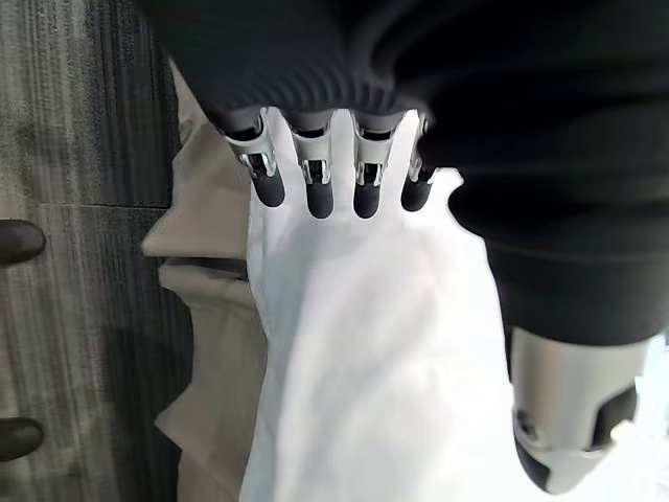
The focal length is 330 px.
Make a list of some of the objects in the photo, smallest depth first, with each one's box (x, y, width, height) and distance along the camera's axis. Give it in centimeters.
white cloth: [143, 85, 512, 417]; 18.8 cm
black shoe: [0, 219, 46, 49]; 49.0 cm
black shoe: [0, 417, 44, 45]; 51.7 cm

